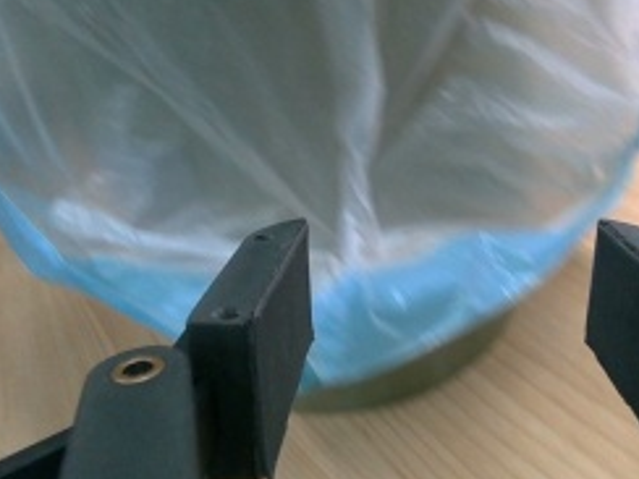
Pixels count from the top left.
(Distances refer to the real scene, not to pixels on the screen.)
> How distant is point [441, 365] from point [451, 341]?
0.4 inches
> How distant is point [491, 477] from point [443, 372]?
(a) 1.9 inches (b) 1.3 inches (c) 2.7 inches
(a)
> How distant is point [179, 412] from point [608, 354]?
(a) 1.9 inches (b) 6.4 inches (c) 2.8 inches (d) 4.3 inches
(c)
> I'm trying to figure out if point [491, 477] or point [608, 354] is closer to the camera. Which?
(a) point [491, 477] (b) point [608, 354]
(b)
